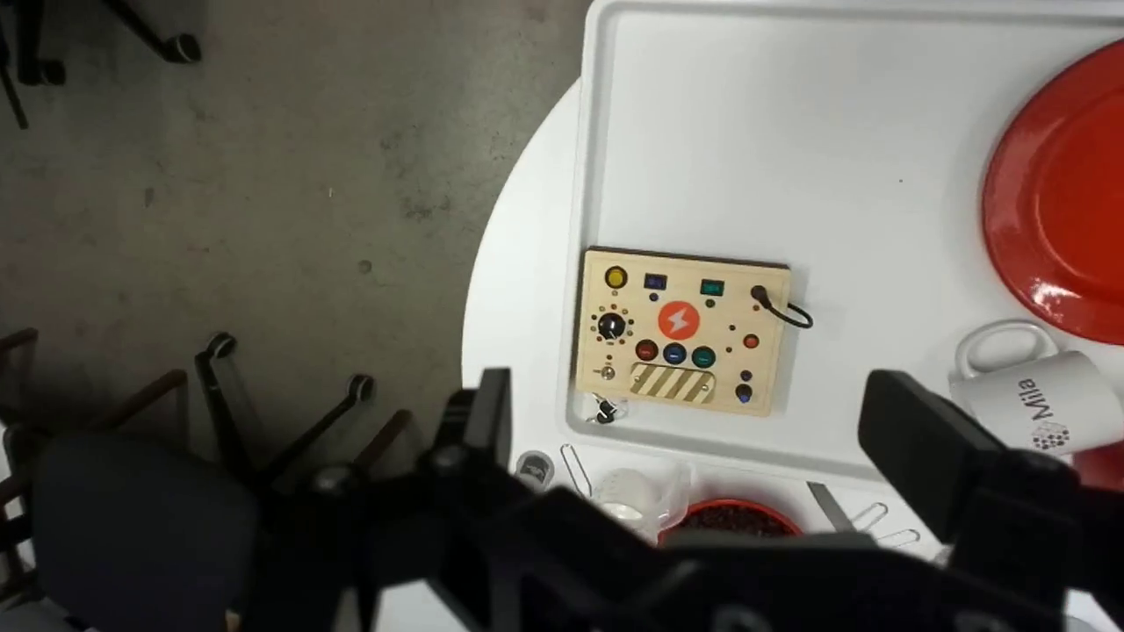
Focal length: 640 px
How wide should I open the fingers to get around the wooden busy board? ~20.1 centimeters
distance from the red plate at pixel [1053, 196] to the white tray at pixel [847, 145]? ~16.9 centimeters
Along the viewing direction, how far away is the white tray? ~58.2 centimeters
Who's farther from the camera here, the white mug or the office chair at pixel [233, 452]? the office chair
